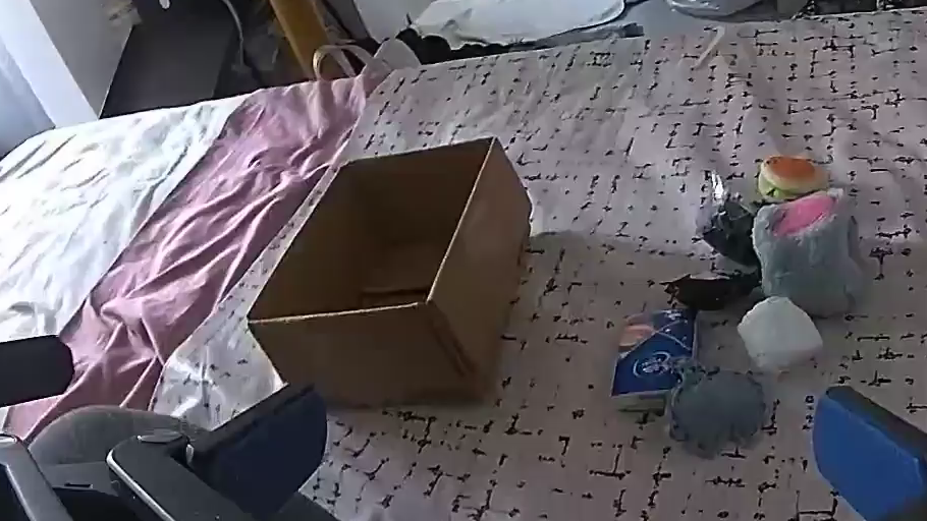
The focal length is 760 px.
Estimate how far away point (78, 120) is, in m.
1.706
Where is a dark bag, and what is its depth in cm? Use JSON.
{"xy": [724, 234], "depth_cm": 54.3}
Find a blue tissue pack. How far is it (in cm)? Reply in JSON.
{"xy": [655, 358], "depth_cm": 47.5}
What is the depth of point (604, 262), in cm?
59.3
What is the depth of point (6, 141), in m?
2.039
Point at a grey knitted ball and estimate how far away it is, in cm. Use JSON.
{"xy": [716, 412], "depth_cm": 43.4}
